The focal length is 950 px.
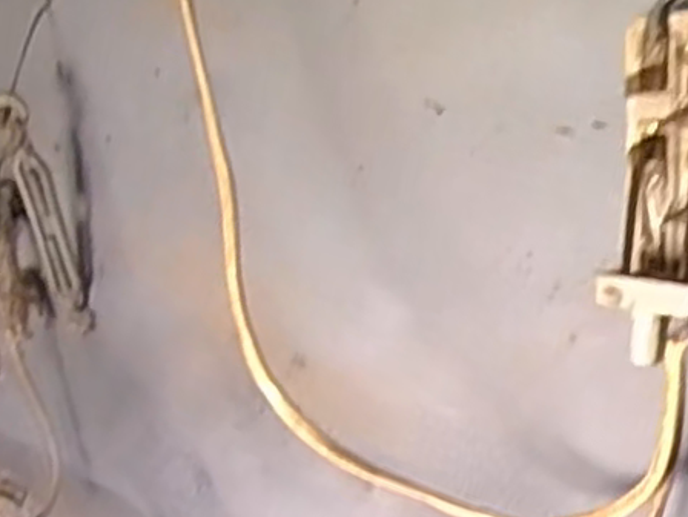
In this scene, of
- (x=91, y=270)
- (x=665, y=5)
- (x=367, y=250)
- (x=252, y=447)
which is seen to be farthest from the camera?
(x=91, y=270)

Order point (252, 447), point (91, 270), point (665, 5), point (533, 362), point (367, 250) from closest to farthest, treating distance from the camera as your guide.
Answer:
point (665, 5), point (533, 362), point (367, 250), point (252, 447), point (91, 270)

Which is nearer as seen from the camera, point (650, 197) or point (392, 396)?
point (650, 197)

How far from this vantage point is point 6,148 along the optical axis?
827 millimetres

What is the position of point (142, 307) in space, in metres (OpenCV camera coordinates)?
(-0.194, 0.047, 0.903)

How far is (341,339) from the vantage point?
0.72 m

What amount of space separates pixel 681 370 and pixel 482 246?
0.15m

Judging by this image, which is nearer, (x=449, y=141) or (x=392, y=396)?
(x=449, y=141)

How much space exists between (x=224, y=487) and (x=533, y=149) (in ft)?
1.61

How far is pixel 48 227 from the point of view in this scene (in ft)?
2.96

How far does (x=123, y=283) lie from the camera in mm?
923

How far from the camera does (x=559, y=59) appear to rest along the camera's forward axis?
53.0cm

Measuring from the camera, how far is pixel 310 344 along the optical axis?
741mm

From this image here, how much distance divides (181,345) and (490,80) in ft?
1.43

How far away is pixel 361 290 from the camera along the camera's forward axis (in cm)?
69.5

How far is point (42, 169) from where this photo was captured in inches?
34.12

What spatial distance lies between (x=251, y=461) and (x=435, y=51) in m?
0.41

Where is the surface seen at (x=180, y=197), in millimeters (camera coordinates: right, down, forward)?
(-144, -54, 835)

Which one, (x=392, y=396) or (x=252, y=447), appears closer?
(x=392, y=396)

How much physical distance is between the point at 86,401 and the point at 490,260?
59.7 centimetres

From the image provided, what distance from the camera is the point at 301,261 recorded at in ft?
2.41

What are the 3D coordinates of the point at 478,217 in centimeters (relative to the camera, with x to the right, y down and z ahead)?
(8.2, -2.5, 59.5)

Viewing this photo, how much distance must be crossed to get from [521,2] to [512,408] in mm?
244
